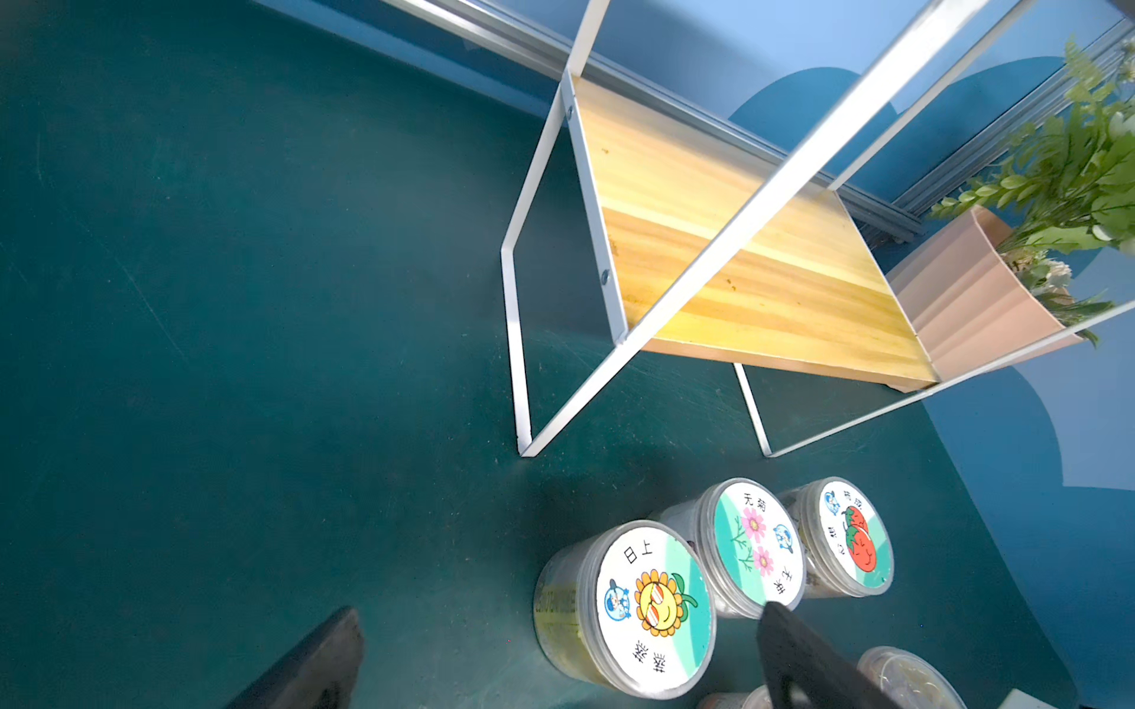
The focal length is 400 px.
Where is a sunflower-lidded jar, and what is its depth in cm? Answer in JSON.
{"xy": [624, 614], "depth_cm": 20.3}
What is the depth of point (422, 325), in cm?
31.5
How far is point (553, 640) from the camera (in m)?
0.237
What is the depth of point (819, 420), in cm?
48.1
